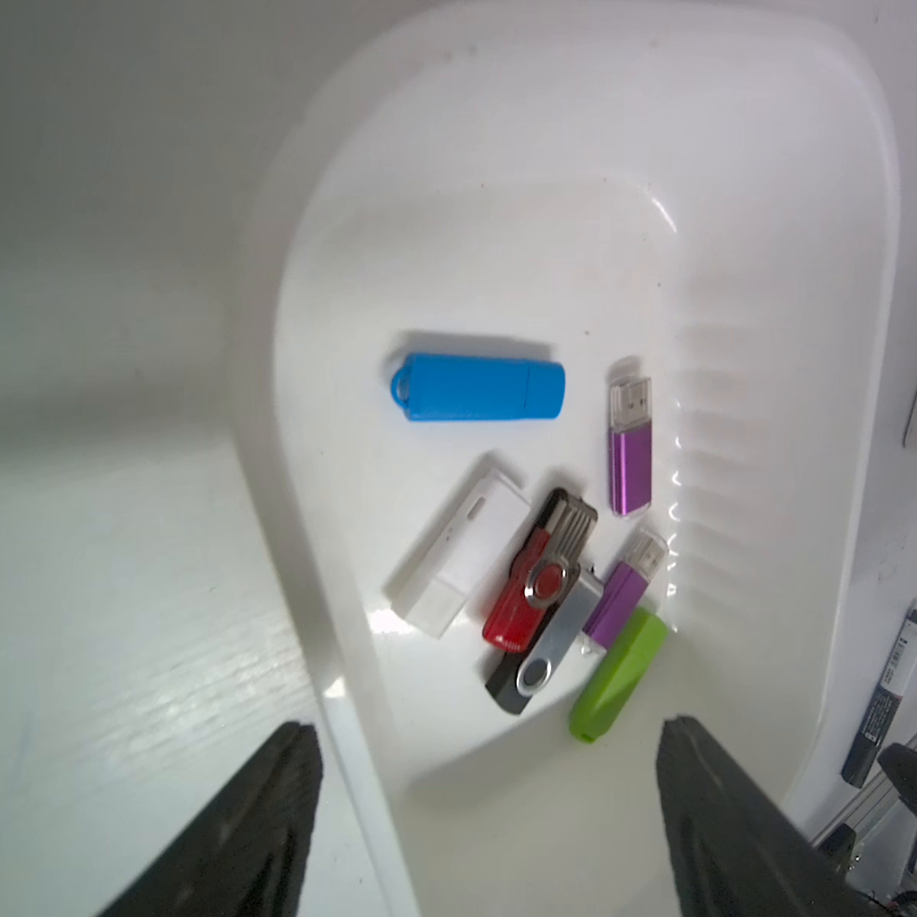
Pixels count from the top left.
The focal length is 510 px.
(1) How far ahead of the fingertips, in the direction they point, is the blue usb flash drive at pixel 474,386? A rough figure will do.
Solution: 8 centimeters
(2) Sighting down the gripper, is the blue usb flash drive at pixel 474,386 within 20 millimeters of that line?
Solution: no
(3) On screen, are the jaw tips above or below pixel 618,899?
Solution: above
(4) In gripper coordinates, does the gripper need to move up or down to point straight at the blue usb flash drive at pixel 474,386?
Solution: up
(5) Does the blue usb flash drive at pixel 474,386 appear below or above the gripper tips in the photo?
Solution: above
